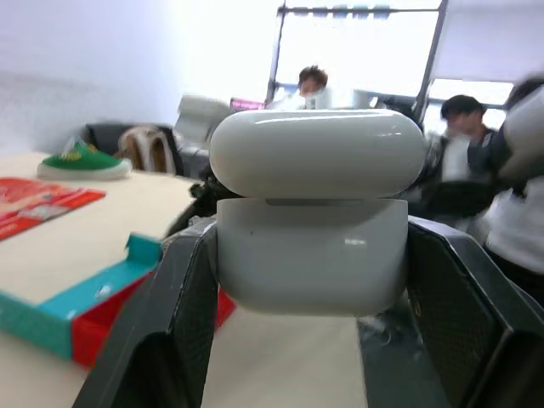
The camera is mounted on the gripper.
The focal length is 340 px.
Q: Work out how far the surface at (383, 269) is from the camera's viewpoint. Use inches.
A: It's roughly 3.3in from the lens.
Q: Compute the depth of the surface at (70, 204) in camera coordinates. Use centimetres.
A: Close to 53.9cm.
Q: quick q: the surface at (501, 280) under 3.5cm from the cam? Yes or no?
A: No
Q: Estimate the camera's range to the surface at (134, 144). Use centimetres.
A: 104.0cm.
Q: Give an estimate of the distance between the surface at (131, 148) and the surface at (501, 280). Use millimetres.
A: The distance is about 1088mm.
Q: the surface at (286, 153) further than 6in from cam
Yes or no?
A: No
